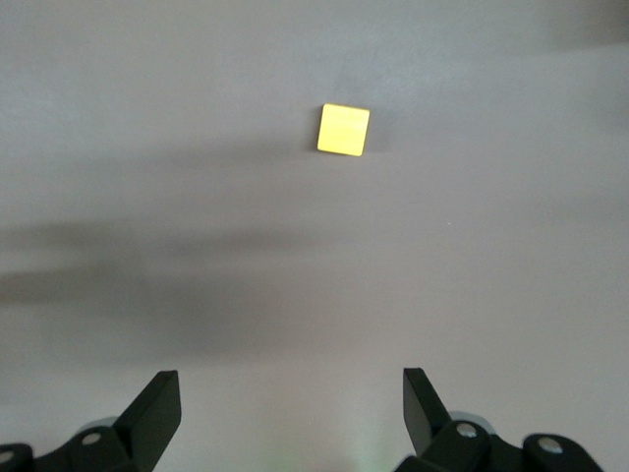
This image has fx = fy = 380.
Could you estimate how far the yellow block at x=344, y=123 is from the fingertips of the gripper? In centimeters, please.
31.4 centimeters
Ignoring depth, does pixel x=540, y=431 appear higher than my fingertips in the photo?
no
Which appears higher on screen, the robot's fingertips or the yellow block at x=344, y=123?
the yellow block at x=344, y=123
